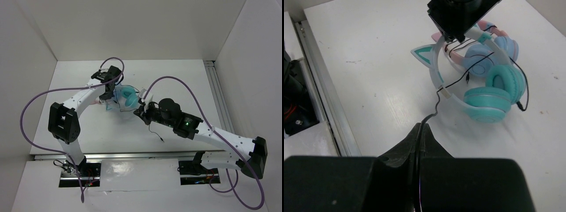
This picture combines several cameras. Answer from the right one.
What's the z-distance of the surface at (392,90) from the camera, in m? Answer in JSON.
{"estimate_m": 0.441}

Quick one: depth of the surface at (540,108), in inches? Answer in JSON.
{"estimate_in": 17.4}

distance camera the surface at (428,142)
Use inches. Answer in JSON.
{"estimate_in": 3.9}

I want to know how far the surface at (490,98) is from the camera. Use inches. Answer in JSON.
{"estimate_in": 12.0}

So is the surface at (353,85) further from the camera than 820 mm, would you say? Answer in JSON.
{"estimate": false}

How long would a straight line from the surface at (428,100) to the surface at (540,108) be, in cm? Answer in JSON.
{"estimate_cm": 29.1}

